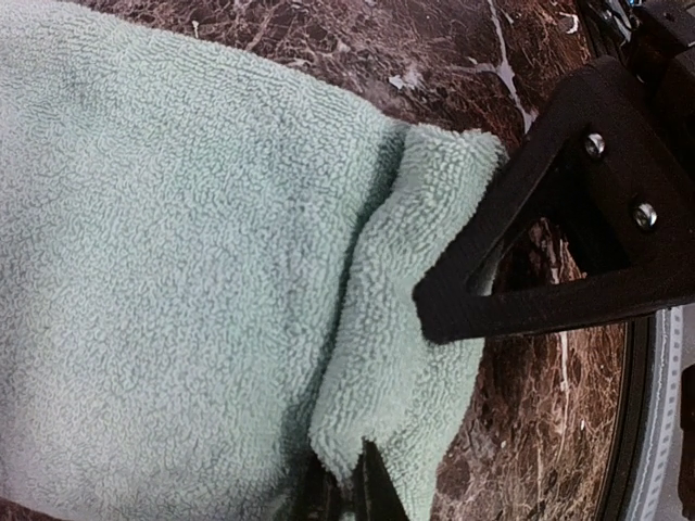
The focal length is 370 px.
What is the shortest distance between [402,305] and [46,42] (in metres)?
0.12

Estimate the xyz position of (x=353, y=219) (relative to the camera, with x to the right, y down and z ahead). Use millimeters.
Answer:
(4, -11, 96)

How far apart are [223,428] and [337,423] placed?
2.6cm

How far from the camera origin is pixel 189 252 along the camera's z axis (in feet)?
0.27

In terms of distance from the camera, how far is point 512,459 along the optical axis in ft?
0.42

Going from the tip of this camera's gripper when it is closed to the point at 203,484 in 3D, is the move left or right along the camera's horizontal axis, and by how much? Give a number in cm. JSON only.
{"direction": "left", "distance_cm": 3.4}

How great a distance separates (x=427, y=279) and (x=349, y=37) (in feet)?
0.33

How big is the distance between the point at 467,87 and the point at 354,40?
0.06 m

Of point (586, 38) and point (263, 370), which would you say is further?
point (586, 38)

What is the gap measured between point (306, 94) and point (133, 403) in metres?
0.09

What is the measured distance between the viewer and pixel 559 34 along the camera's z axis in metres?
0.20

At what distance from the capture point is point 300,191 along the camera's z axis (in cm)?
9.2

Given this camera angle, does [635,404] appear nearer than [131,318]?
No

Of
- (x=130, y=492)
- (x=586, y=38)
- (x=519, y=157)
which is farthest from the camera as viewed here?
(x=586, y=38)

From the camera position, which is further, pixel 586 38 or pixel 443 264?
pixel 586 38

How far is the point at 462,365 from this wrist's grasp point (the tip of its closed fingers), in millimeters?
41

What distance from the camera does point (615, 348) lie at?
0.553ft

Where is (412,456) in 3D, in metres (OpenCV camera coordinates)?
(0.019, 0.050, 0.085)

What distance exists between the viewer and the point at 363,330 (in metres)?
0.09

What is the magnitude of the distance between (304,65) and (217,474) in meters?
0.13

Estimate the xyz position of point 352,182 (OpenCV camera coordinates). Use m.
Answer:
(0.004, -0.021, 0.096)

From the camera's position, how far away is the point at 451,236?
0.09m

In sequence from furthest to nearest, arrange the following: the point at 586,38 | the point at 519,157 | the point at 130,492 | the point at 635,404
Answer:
the point at 586,38, the point at 635,404, the point at 519,157, the point at 130,492

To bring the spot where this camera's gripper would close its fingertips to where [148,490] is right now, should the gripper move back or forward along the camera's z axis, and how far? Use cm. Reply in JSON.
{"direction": "back", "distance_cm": 2.5}

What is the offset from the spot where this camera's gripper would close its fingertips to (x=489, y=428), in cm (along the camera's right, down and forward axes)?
(5.6, 1.0, 3.3)

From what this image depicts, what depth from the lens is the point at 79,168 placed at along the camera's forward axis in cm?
7.1

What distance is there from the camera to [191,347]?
0.08 m
